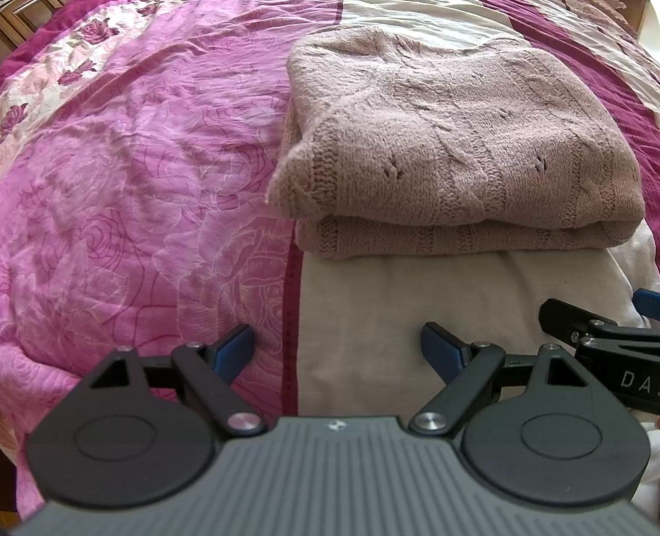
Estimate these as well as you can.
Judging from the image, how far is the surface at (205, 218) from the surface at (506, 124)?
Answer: About 18.4 centimetres.
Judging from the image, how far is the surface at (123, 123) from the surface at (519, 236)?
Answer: About 34.8 centimetres.
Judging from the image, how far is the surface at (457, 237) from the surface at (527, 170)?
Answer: About 5.0 centimetres.
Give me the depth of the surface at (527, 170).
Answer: The depth is 12.2 centimetres.
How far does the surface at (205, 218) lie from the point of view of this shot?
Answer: Somewhere near 18.5 centimetres.
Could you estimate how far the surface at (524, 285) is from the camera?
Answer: Somewhere near 15.8 centimetres.
